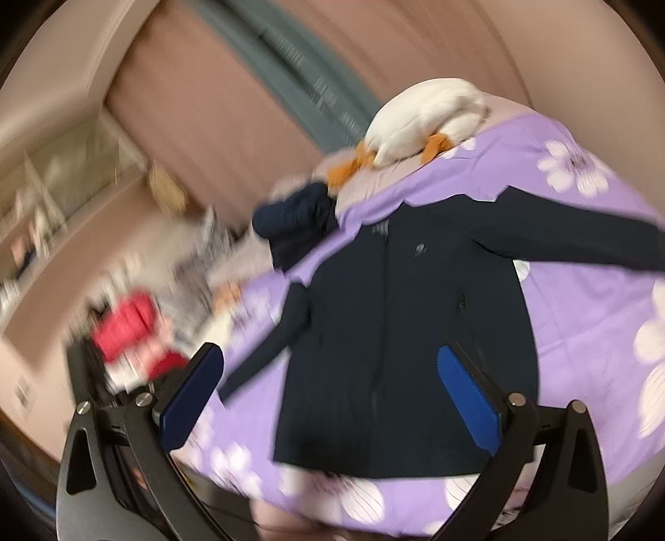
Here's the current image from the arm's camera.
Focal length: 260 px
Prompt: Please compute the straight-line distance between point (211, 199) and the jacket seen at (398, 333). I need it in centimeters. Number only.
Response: 178.7

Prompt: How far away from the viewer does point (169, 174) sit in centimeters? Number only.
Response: 156.9

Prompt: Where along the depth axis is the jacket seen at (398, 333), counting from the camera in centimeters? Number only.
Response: 44.4

